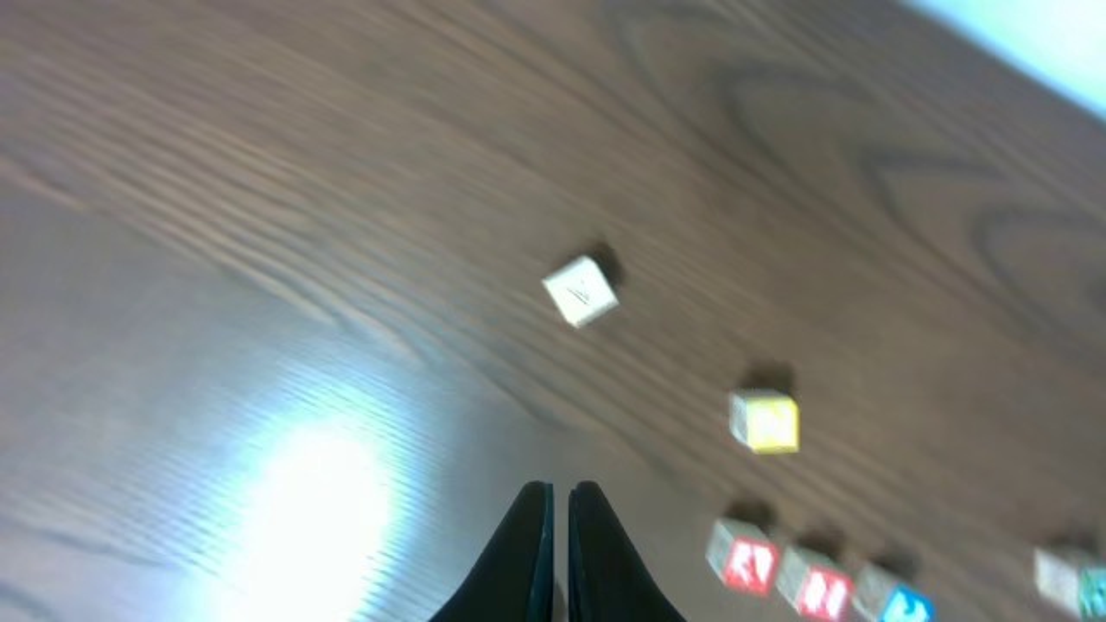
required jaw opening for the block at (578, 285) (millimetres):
33
